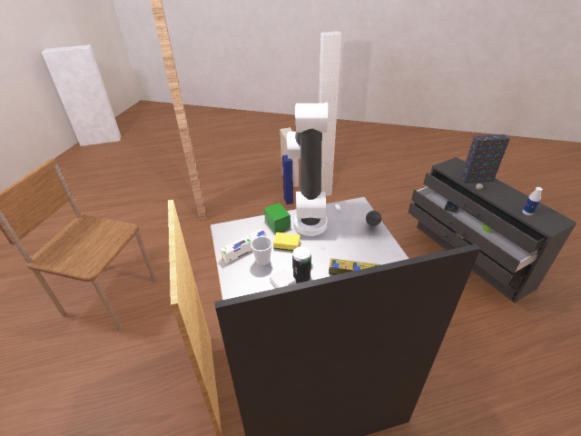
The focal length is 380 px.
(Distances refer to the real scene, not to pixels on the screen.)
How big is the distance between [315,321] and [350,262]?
0.38 m

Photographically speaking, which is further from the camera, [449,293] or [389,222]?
[389,222]

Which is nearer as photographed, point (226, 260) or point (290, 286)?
point (290, 286)

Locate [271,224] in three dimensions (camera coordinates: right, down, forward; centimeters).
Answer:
(-7.8, 2.8, 156.7)

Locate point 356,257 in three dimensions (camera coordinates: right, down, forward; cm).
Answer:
(25.3, 15.2, 144.6)

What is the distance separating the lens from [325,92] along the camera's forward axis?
2.57m

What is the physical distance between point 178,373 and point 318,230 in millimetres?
1113

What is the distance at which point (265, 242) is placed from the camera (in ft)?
4.69

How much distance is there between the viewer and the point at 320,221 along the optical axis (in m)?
1.56

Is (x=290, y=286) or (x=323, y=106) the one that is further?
(x=323, y=106)

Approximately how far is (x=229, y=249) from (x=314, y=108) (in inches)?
23.98

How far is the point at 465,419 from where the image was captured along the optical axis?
175.1 cm

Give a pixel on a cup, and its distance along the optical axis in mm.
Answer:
(260, 245), 1438 mm

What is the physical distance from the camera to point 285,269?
1.38 metres

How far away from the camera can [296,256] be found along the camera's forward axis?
4.208 feet

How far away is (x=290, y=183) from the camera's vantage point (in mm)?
2936

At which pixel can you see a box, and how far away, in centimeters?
[240,246], 143.3 centimeters

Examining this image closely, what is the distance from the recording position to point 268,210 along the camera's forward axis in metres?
1.58

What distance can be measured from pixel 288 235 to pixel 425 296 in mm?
583

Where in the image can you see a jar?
(301, 264)
